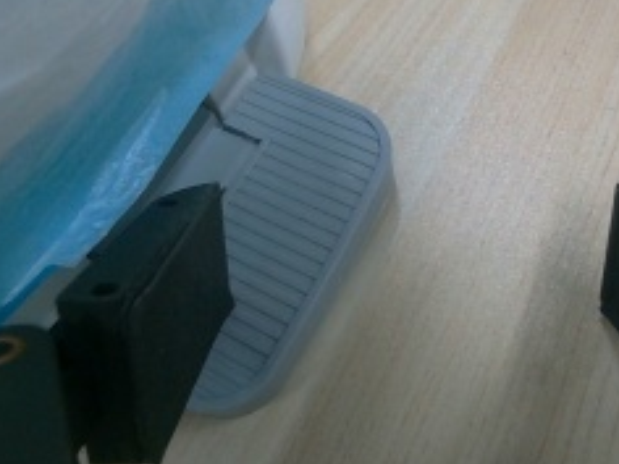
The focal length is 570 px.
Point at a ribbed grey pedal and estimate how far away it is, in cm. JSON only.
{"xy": [308, 187], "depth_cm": 11.8}
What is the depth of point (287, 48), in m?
0.138
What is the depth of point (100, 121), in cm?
8.8
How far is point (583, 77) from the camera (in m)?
0.138
